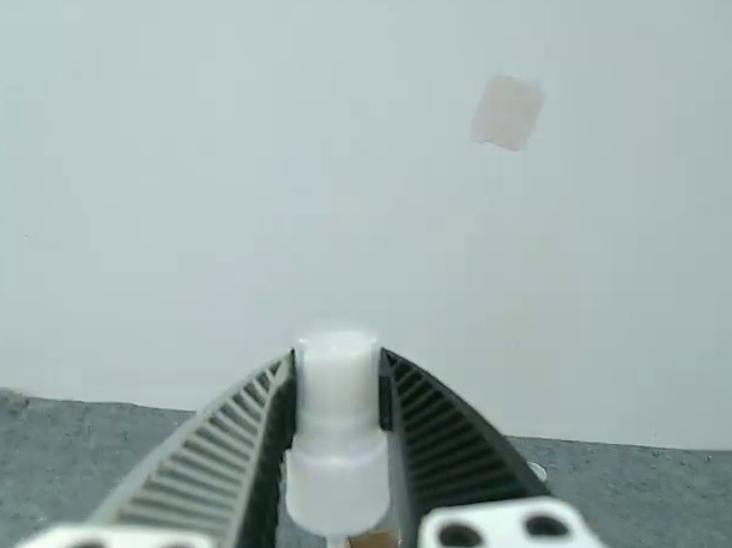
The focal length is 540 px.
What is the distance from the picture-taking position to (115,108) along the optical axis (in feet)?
1.52

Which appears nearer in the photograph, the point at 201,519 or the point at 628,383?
the point at 201,519

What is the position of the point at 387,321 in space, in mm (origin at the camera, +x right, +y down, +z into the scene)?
(23, 51, 582)

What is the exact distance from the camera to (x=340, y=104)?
0.48 meters

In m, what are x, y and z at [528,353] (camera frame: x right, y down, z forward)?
(0.183, 0.089, 0.615)

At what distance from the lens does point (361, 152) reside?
502 mm

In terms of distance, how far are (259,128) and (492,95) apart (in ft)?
0.70

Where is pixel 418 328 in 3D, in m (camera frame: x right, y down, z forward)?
(0.057, 0.059, 0.590)

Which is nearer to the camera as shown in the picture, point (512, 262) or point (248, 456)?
point (248, 456)

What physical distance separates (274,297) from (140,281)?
0.13 metres

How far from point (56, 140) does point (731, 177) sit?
62.4 centimetres

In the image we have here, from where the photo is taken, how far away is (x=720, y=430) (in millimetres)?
683

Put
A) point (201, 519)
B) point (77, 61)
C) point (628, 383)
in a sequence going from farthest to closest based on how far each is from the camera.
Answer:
point (628, 383) → point (77, 61) → point (201, 519)

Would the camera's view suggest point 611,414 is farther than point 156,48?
Yes

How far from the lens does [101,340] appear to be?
0.53m

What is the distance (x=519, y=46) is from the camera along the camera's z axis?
1.570 ft

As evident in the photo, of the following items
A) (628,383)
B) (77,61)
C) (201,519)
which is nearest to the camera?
(201,519)

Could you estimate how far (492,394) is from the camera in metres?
0.63

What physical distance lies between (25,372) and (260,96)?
35.0 cm

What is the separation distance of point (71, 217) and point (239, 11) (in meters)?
0.24

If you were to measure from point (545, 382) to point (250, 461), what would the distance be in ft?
1.96

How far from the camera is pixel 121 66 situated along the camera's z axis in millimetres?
450

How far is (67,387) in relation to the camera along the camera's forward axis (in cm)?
54.8
